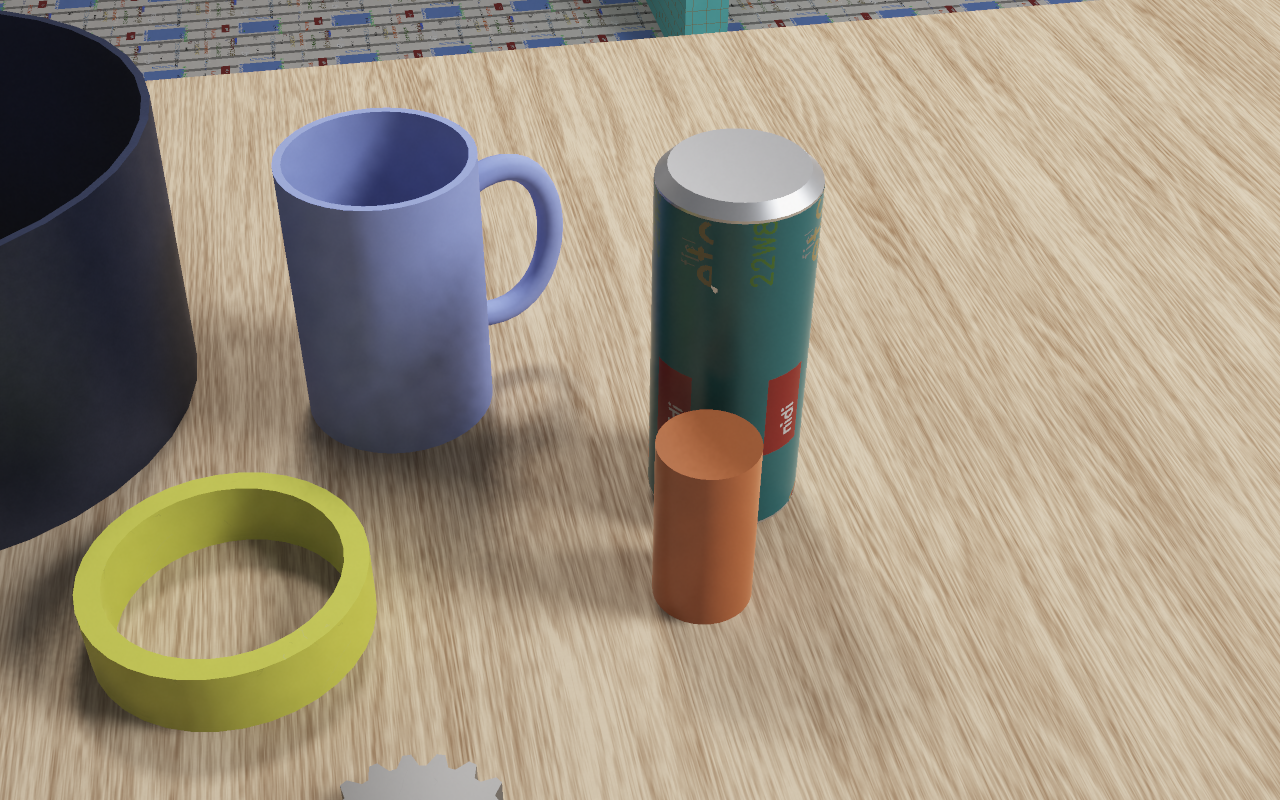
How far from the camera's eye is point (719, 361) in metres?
0.487

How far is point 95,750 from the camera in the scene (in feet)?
1.513

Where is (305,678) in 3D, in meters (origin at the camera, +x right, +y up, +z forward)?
(-0.103, -0.085, 0.469)

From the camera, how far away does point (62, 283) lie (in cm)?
49.1

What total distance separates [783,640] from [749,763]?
0.168 ft

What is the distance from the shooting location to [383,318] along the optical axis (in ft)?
1.736

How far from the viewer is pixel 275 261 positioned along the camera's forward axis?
66.6 centimetres

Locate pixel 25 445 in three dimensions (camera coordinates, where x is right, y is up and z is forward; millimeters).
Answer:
(-205, -15, 509)

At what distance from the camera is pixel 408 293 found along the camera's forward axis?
1.723 feet

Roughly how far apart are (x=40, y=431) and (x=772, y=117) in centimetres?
40.3

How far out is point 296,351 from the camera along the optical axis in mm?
616

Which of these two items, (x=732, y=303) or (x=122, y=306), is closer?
(x=732, y=303)

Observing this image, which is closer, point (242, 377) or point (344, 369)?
point (344, 369)

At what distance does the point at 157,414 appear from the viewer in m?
0.560

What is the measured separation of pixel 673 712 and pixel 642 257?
25.3cm

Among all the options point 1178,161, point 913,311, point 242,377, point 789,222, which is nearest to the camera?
point 789,222

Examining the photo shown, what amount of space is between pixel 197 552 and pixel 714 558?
0.181 metres
